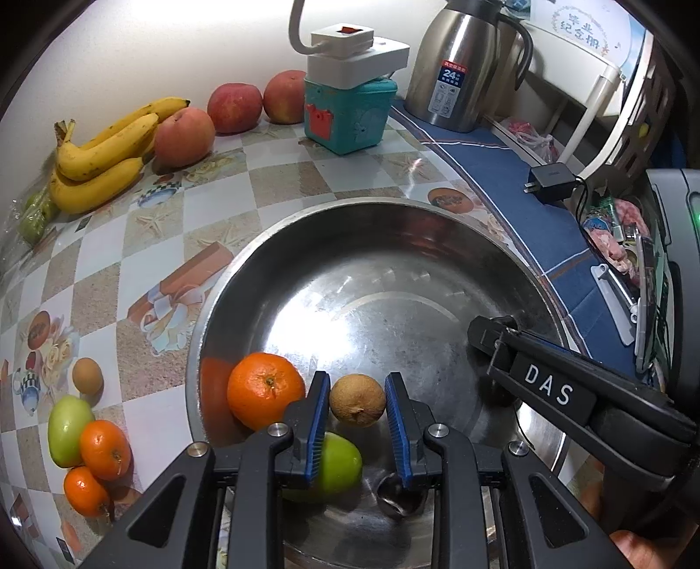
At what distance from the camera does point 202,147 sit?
0.715 ft

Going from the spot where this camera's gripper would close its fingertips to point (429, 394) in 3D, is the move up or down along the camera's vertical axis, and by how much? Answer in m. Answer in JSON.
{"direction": "down", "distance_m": 0.018}

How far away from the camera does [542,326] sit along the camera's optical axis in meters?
0.162

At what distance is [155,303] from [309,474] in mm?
169

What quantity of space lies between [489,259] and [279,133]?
27.8cm

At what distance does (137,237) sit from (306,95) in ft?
0.724

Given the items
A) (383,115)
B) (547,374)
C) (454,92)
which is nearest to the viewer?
(547,374)

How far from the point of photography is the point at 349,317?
172 millimetres

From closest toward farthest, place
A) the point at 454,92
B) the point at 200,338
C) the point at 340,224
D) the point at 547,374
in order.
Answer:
1. the point at 547,374
2. the point at 200,338
3. the point at 340,224
4. the point at 454,92

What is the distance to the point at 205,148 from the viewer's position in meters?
0.222

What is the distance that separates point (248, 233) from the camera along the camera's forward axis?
19.1 cm

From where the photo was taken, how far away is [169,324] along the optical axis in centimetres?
15.2

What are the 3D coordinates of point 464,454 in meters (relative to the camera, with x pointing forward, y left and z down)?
(0.063, -0.031, 0.041)

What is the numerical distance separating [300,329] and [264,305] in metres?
0.027

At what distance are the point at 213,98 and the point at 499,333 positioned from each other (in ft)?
1.271

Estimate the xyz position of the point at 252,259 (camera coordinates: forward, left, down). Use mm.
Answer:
(146, 59, -28)

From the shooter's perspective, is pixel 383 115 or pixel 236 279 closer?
pixel 236 279

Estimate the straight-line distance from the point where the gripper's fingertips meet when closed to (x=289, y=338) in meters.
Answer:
0.052

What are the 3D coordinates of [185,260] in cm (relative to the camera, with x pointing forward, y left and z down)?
(17.5, 13.0, -3.7)

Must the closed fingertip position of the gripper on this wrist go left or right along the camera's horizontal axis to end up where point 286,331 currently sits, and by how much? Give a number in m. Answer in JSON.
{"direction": "left", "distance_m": 0.042}

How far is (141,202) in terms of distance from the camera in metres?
0.196

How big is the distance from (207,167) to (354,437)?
286 millimetres

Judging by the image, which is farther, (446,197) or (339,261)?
(446,197)

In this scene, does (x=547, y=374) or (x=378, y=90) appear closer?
(x=547, y=374)

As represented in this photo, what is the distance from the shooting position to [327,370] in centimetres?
15.5

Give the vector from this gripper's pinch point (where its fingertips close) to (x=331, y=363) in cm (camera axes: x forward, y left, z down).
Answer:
(2.7, 1.3, -0.2)

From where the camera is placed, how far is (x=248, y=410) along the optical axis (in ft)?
0.364
